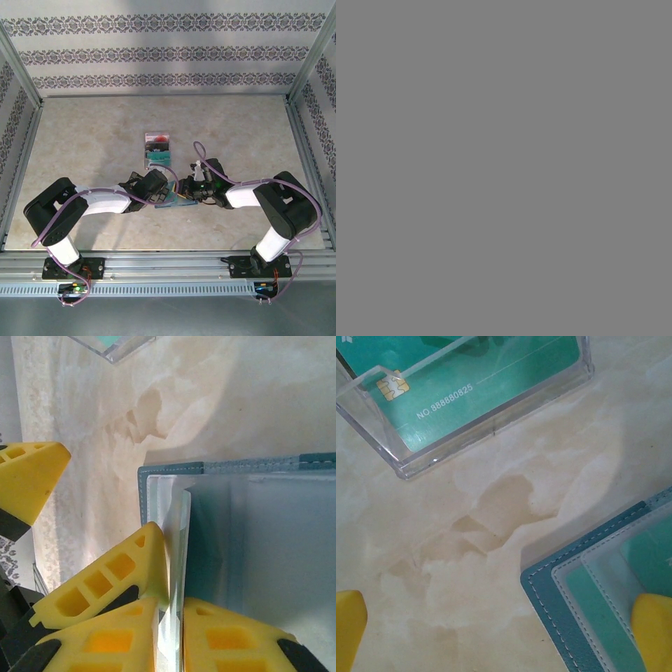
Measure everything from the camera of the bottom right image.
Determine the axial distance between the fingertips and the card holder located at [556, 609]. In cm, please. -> 0.6 cm
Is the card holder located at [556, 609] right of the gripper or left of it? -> Right
